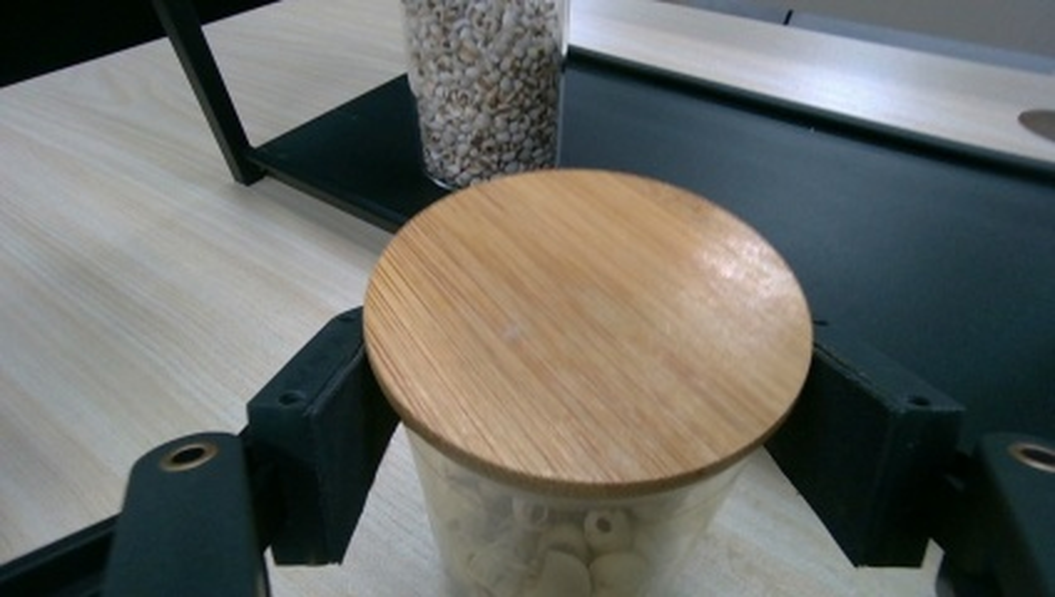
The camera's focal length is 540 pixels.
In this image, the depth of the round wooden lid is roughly 0.069 m.
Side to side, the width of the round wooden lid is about 0.056 m.
